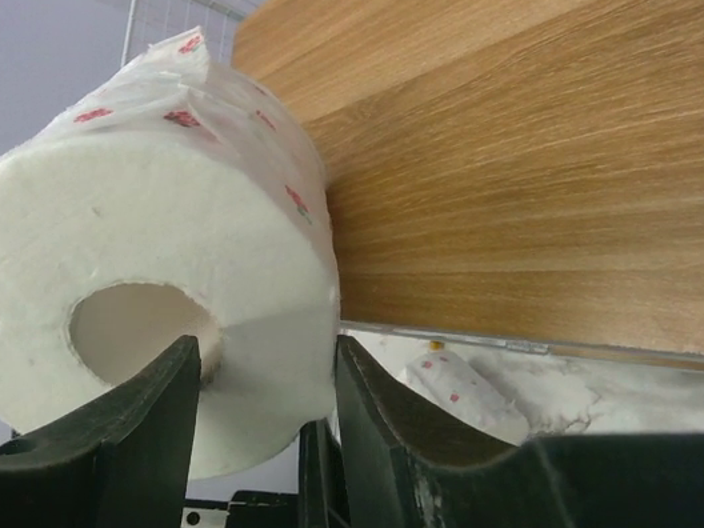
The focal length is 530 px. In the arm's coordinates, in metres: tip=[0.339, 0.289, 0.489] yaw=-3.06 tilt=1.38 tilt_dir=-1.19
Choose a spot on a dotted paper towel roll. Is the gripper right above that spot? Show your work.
Dotted paper towel roll: pixel (160, 216)
Going straight down, the gripper lands at: (268, 347)
Error right in the image ≈ 0.022 m, ignoring height (the point only appears left of the landing spot because of the viewpoint)
Error up in the image ≈ 0.020 m
Image right, in the arm's axes = (cos(yaw), sin(yaw)) = (cos(-3.06), sin(-3.06)) = (-0.997, -0.082)
Image up, in the arm's axes = (-sin(yaw), cos(yaw)) = (0.082, -0.997)
Move = error right * image right + error up * image up = 0.022 * (-0.997, -0.082) + 0.020 * (0.082, -0.997) = (-0.020, -0.022) m
New position = tip + move = (0.339, 0.289) + (-0.020, -0.022) = (0.319, 0.267) m
Distance to move = sqrt((-0.020)^2 + (-0.022)^2) = 0.030 m
Lined up (within 0.02 m)? 0.030 >= 0.02, so no
